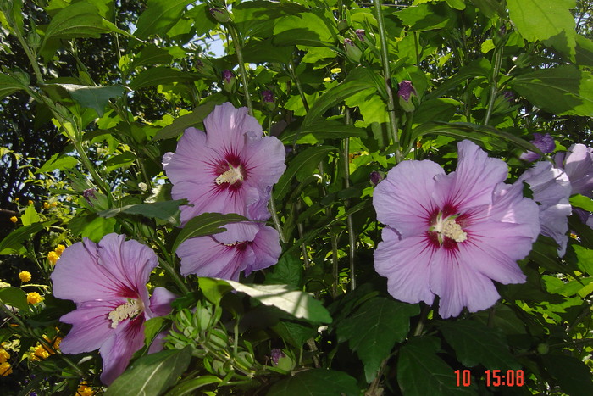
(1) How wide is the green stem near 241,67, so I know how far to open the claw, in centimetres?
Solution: approximately 0.3 cm
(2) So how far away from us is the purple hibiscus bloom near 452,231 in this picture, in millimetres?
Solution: approximately 384 mm
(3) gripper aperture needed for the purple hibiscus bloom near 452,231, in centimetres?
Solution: approximately 9.1 cm
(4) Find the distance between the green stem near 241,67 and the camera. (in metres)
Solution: approximately 0.428 m
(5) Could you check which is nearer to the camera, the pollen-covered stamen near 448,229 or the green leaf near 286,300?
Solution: the green leaf
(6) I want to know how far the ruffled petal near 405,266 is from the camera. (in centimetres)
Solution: approximately 36.5 cm
